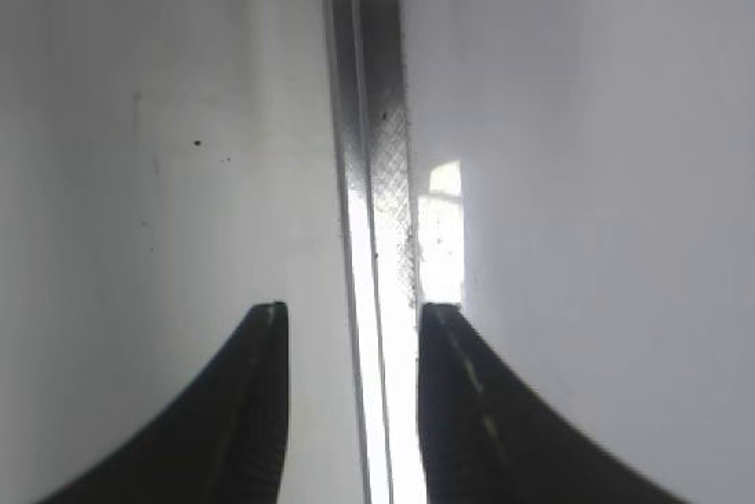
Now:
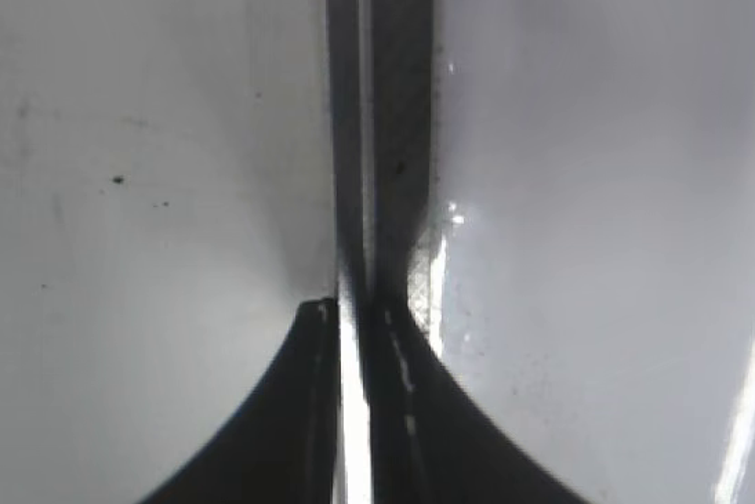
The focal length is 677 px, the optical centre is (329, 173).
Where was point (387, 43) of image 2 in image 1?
[366, 39]
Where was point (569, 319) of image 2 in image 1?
[499, 228]
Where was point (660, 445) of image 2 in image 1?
[576, 328]
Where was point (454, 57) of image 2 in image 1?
[408, 46]
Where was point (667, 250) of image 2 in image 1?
[559, 174]
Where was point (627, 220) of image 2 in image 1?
[530, 153]
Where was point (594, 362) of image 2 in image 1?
[520, 261]
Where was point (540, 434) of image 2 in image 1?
[488, 320]
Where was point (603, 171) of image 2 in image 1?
[510, 120]
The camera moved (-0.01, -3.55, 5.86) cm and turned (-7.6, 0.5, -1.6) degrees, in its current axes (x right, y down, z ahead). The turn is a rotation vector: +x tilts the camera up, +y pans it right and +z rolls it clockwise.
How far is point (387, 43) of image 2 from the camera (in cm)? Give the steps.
In image 1: (366, 39)
Lens distortion: small
With the camera's turn undone = (366, 39) rotated by (7.6, -0.5, 1.6) degrees = (366, -56)
Disparity in y = -56 − 43 = -99 px
Pixels from centre = -56 − 173 = -229 px
Depth = (focal length × move down − pixels from centre × move ahead) ÷ disparity = (677 × (-3.55) − (-229) × 5.86) ÷ (-99) = (-2403.35 − (-1341.94)) ÷ (-99) = -1061.41 ÷ (-99) = 10.7 cm
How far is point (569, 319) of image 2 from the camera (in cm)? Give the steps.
In image 1: (499, 228)
Lens distortion: small
With the camera's turn undone = (499, 228) rotated by (7.6, -0.5, 1.6) degrees = (492, 143)
Disparity in y = 143 − 319 = -176 px
Pixels from centre = 143 − 173 = -30 px
Depth = (focal length × move down − pixels from centre × move ahead) ÷ disparity = (677 × (-3.55) − (-30) × 5.86) ÷ (-176) = (-2403.35 − (-175.8)) ÷ (-176) = -2227.55 ÷ (-176) = 12.7 cm
